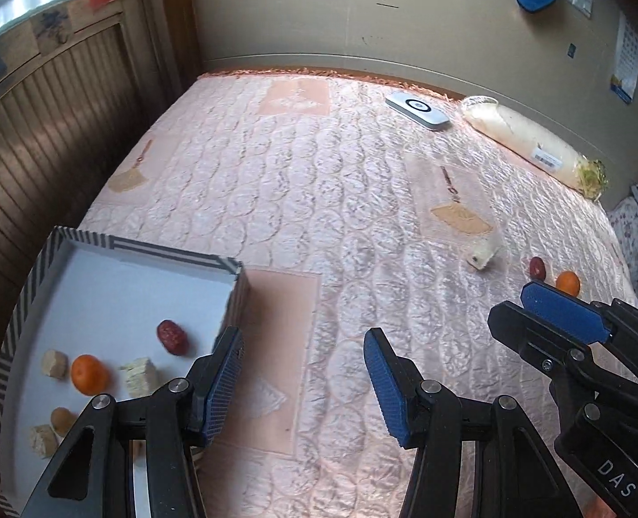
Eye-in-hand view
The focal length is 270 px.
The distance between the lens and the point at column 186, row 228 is 9.1 in.
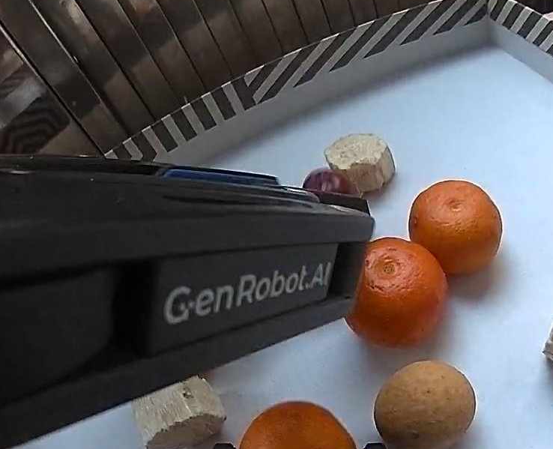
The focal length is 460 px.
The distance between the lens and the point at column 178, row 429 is 5.0 in.
